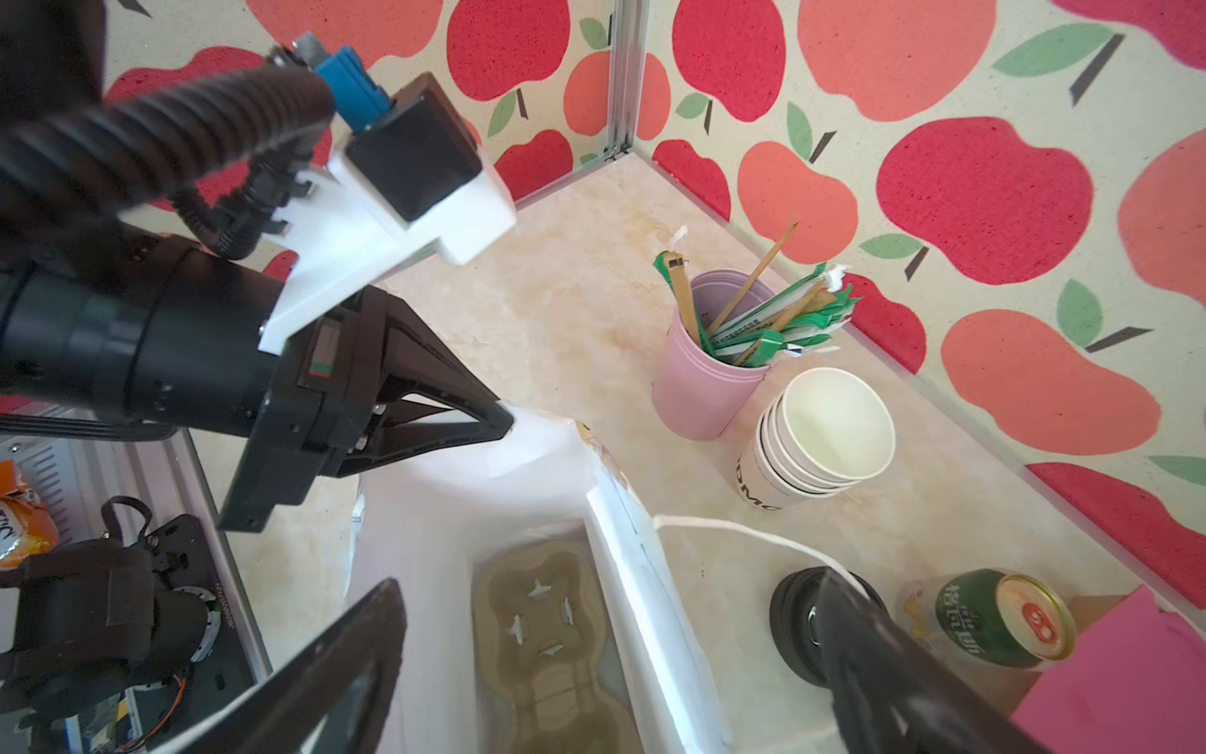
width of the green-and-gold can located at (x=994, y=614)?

approx. 6.8 cm

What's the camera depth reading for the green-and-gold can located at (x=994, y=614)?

approx. 31.6 cm

